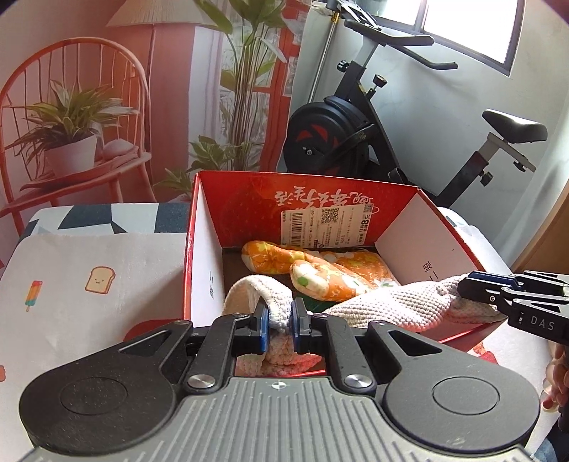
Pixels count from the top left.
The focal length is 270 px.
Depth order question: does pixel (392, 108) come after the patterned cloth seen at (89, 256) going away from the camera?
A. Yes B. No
A.
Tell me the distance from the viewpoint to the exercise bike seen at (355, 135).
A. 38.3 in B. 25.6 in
A.
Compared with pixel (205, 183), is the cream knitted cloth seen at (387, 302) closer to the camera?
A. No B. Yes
B.
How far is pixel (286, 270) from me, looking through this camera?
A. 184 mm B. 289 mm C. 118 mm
B.
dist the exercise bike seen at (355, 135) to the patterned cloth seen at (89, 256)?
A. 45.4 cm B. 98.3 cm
B.
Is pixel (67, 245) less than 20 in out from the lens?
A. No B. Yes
B.
